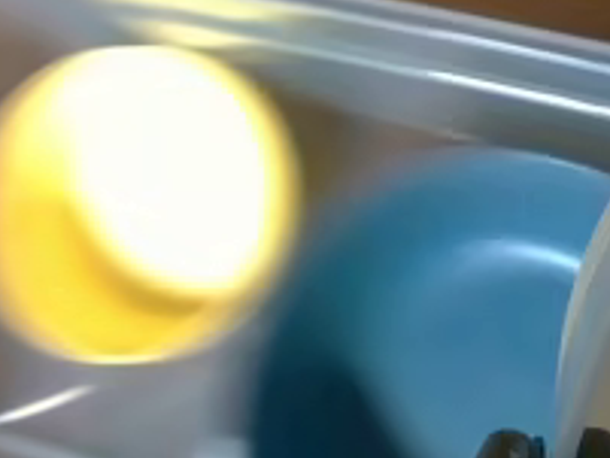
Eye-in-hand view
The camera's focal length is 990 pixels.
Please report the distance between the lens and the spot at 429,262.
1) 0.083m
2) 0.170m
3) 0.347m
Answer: 3
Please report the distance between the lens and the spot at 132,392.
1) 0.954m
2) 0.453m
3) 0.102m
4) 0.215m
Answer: 2
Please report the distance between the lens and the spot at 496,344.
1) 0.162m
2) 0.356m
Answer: 2
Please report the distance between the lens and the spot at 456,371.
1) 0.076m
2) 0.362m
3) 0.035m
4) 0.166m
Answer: 2
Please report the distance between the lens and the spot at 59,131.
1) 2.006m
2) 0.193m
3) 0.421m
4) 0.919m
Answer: 3
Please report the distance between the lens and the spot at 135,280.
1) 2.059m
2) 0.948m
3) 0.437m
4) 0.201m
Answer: 3
